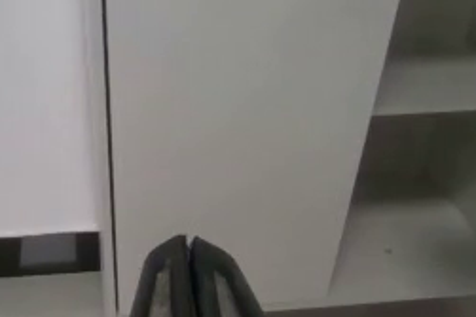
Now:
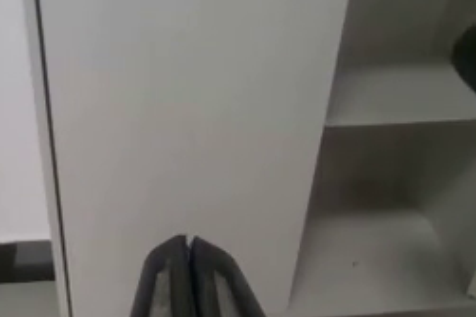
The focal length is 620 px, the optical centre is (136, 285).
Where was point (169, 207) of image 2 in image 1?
[218, 196]
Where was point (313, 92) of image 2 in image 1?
[363, 81]
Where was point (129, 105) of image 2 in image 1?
[185, 95]
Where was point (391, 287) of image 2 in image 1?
[424, 274]
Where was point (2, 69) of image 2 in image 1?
[42, 62]
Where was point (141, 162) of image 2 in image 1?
[193, 151]
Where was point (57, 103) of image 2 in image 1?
[115, 93]
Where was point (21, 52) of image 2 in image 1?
[61, 45]
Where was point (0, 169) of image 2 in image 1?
[37, 161]
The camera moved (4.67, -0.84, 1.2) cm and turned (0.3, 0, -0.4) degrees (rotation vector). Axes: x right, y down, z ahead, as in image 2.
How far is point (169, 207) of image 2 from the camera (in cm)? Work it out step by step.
Match in image 1: (218, 196)
Lens distortion: small
Without the rotation = (218, 196) rotated by (-0.3, 0, 0.4) degrees = (219, 200)
Parallax in x = 219 - 169 = 50 px
Pixels from centre = 219 - 136 = 83 px
Depth = (focal length * move right - pixels from centre * move ahead) / parallax = (620 * 4.67 - 83 * 1.2) / 50 = (2895.4 - 99.6) / 50 = 2795.8 / 50 = 55.9 cm
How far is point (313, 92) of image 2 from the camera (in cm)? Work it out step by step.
Match in image 1: (363, 81)
Lens distortion: small
Without the rotation = (363, 81) rotated by (-0.3, 0, 0.4) degrees = (364, 86)
Parallax in x = 364 - 313 = 51 px
Pixels from centre = 364 - 136 = 228 px
Depth = (focal length * move right - pixels from centre * move ahead) / parallax = (620 * 4.67 - 228 * 1.2) / 51 = (2895.4 - 273.6) / 51 = 2621.8 / 51 = 51.4 cm
